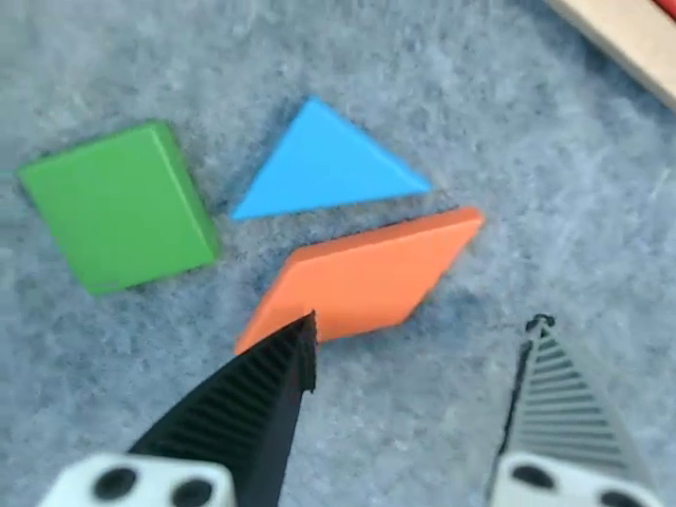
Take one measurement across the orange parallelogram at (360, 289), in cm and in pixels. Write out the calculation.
Actual span: about 2.8 cm
Edge pixels: (347, 237), (371, 331)
Span in the image = sqrt((371 - 347)^2 + (331 - 237)^2) = 97 px
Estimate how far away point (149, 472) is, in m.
0.072
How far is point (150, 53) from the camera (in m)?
0.107
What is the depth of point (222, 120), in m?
0.114
